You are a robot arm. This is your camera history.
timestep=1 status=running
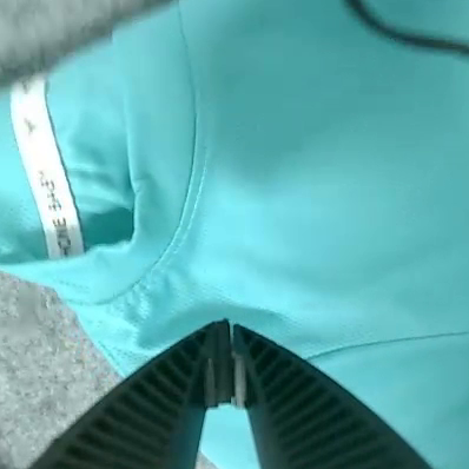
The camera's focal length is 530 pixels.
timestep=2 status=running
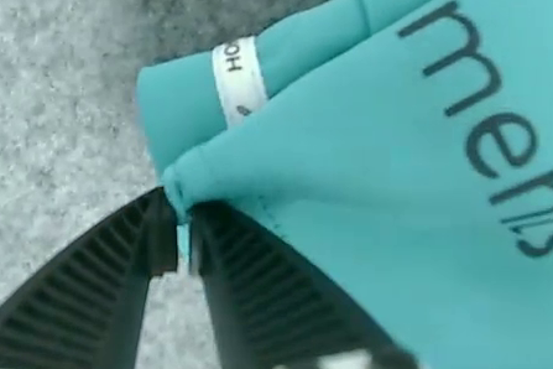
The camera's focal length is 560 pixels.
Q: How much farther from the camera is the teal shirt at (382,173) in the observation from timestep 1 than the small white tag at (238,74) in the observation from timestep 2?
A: 3.4 centimeters
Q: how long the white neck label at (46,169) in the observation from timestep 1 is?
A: about 5.1 centimeters
